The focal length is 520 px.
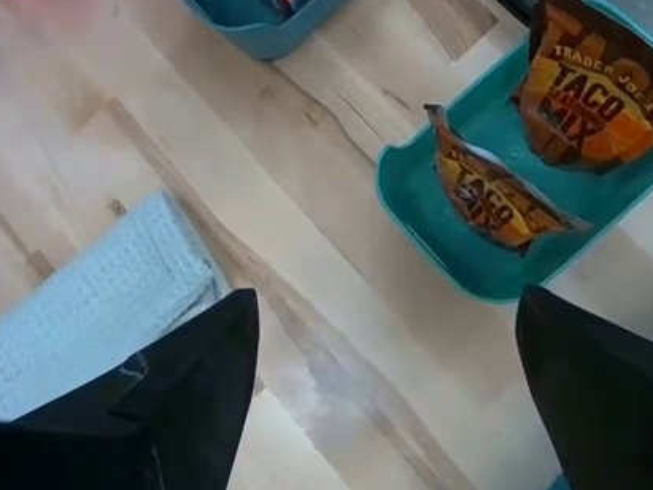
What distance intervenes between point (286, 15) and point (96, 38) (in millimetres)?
151

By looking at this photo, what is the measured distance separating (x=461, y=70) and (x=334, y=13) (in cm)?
9.5

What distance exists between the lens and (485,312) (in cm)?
30.3

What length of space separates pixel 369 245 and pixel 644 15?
0.230m

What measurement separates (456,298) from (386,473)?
110 mm

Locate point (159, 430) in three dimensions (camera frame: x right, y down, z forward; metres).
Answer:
(-0.020, 0.022, 0.063)

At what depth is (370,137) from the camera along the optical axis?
328 millimetres

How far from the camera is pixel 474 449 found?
0.296 meters

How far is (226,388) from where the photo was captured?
8.5 cm

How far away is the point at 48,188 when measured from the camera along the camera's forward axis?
36.9 centimetres

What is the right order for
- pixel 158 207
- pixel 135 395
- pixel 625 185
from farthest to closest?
pixel 158 207, pixel 625 185, pixel 135 395

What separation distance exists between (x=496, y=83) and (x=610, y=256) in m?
0.121

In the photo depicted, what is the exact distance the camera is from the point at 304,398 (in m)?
0.318

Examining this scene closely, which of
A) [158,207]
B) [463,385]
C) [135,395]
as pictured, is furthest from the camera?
[158,207]

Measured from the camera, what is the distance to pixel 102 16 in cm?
37.8

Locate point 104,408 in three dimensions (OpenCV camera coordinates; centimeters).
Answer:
(-2.6, 1.9, 6.2)

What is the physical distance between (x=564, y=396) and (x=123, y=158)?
33.9 centimetres

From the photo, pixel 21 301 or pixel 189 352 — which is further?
pixel 21 301

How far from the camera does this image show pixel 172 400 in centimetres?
6.6

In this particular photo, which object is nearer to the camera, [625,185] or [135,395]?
[135,395]

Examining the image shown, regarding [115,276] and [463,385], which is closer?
[463,385]

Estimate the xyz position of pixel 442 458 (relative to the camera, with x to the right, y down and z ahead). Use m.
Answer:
(0.067, 0.123, 0.299)

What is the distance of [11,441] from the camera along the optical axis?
40 mm
